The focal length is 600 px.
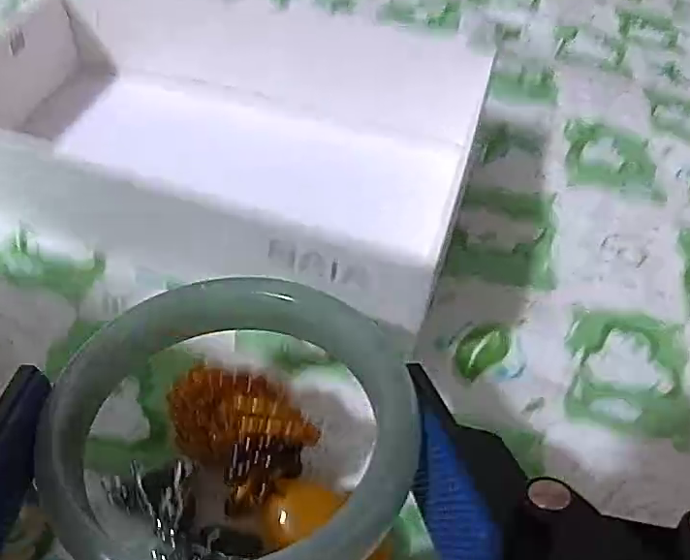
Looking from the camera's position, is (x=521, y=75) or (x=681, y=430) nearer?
(x=681, y=430)

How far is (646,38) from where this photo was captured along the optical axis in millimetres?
297

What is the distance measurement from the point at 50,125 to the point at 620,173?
0.237m

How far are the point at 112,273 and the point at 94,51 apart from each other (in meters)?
0.126

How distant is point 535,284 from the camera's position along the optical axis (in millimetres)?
184

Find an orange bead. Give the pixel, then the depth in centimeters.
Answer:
(301, 518), 11.9 centimeters

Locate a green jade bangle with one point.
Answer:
(67, 424)

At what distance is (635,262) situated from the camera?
0.191m

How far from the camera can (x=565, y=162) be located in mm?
221

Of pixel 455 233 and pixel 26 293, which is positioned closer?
pixel 26 293

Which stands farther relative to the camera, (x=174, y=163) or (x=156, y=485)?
(x=174, y=163)

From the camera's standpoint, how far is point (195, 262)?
164 millimetres

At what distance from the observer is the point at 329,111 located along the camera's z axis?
0.223m

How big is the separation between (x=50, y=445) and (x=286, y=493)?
51mm

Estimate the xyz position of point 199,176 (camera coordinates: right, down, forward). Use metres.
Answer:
(-0.052, -0.037, 0.207)

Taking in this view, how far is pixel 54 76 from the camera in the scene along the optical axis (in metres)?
0.232

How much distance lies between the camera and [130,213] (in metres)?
0.158

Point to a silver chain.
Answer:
(161, 509)

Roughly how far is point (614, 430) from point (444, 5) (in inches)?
9.25

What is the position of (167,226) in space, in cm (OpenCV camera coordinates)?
(-4.8, -1.4, 15.6)
